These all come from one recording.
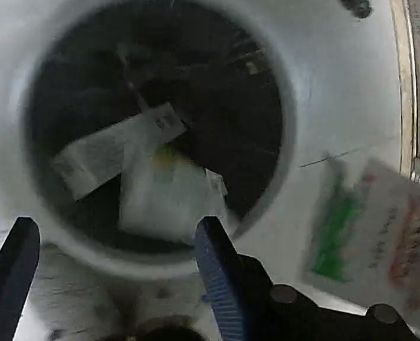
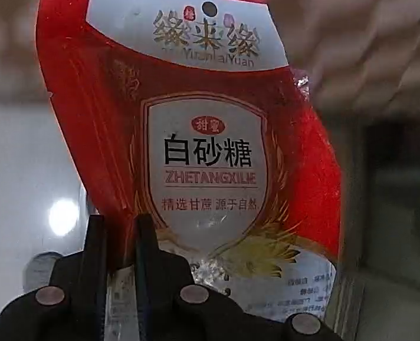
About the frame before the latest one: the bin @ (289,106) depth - 32 cm
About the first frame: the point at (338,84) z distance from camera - 68 cm
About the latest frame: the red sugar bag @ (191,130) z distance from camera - 15 cm
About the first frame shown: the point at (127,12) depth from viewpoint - 30 cm
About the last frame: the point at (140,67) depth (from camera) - 14 cm
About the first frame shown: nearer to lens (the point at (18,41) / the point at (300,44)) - the point at (18,41)
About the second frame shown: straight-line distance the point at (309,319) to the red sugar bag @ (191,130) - 9 cm
